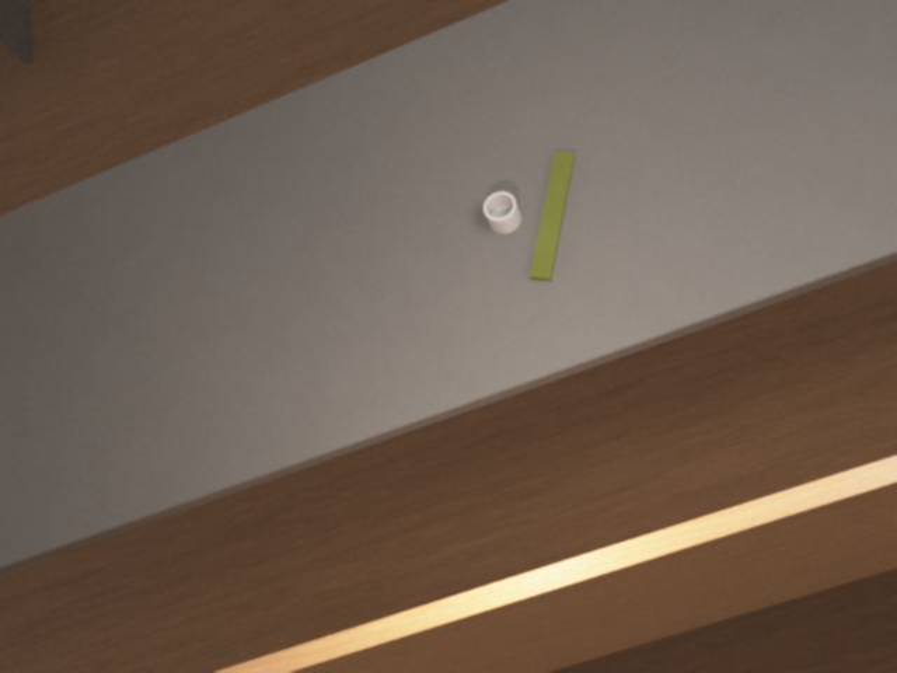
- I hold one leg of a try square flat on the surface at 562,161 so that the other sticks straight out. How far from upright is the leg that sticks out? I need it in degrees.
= 0
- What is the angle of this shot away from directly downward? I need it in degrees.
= 27
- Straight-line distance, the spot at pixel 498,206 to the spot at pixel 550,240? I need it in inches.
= 4
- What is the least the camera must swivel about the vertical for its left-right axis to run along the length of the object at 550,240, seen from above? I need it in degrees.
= 77
